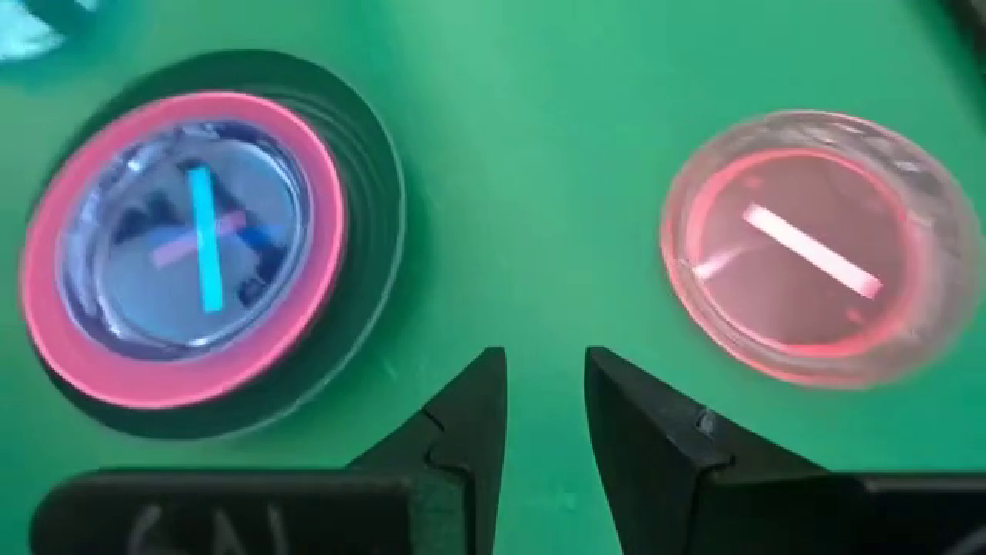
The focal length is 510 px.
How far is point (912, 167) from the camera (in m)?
0.282
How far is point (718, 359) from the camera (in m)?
0.274
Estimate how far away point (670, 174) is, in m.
0.302
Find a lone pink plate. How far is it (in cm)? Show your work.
Position in the image: (815, 245)
Edge pixels: (818, 113), (818, 384)
Size in pixels = 384 - 113 = 271 px
Real size ≈ 15.8 cm
Distance from the camera = focal length · real size / size in pixels = 510 · 15.8 / 271 = 29.7 cm
